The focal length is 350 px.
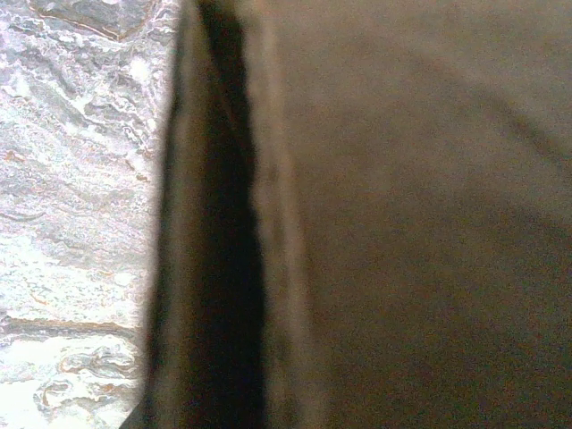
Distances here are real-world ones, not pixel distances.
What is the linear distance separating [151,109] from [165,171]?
5.3 centimetres

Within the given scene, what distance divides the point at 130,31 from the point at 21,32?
8.1cm

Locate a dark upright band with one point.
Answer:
[219,269]

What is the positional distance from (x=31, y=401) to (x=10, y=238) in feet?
0.411

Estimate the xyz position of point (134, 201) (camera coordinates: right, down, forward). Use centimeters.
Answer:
(-12.6, -1.1, 28.3)

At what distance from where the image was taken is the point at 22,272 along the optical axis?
0.267 meters

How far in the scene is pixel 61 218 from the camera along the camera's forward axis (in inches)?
10.78

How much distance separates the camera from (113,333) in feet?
0.903

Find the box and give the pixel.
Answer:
(420, 215)

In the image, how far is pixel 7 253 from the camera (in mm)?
266

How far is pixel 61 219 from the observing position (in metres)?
0.274

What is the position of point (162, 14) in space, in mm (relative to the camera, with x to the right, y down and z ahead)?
(-109, -170, 295)

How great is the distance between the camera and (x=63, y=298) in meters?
0.271

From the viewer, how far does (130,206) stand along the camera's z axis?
283mm

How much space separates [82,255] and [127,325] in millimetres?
66

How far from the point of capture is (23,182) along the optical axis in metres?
0.271
